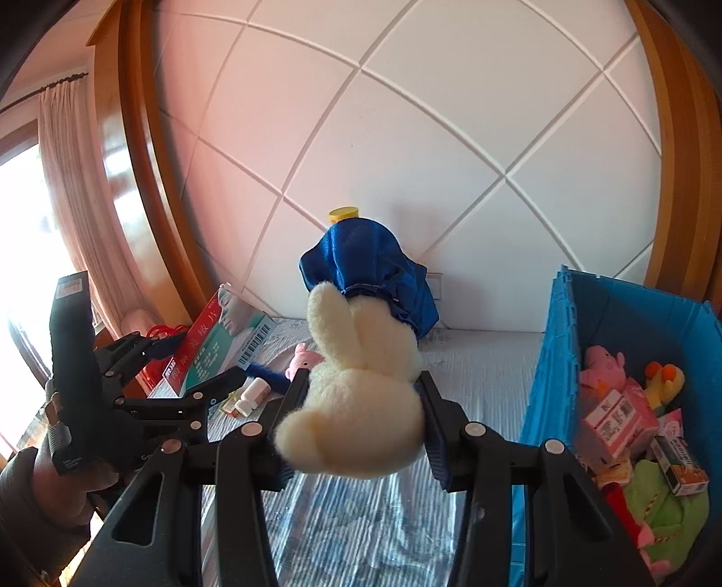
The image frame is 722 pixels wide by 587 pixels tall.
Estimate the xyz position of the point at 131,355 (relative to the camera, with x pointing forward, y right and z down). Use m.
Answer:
(0.172, -0.192, 0.041)

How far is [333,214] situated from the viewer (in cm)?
60.1

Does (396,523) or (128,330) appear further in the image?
(128,330)

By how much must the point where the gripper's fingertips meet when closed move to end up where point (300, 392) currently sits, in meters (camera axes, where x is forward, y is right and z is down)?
(-0.043, -0.021, -0.008)

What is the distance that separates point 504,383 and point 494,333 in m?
0.194

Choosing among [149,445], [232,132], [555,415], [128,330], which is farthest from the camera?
[128,330]

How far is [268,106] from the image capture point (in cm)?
59.2

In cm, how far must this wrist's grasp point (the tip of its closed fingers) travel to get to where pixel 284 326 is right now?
88.2

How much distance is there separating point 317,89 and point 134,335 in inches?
26.41

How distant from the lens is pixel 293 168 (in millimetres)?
684

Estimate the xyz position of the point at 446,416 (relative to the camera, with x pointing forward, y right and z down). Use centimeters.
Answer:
(8.0, 2.8, 3.5)

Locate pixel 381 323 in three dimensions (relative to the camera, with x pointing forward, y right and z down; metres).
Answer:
(0.098, 0.008, 0.006)

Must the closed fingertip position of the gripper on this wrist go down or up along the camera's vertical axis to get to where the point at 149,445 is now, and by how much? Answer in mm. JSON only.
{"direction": "down", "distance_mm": 44}

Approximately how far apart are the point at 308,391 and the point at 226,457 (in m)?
0.035

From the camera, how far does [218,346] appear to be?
20.3 centimetres

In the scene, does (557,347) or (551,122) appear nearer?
(557,347)

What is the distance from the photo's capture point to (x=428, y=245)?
0.688 m

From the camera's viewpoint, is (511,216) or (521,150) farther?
(511,216)

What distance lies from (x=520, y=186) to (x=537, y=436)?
0.536 metres

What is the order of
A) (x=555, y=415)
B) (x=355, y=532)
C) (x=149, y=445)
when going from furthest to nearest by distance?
(x=355, y=532)
(x=555, y=415)
(x=149, y=445)

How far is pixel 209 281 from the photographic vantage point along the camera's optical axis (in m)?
0.996

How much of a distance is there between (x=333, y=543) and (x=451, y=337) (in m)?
0.611

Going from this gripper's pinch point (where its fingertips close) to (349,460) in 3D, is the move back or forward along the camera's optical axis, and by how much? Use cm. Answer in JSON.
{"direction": "back", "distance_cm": 5.9}

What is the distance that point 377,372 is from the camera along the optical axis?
0.089 metres

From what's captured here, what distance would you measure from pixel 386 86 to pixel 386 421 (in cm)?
67.9

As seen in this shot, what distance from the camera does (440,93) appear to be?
0.463 m

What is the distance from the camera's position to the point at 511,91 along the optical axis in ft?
1.306
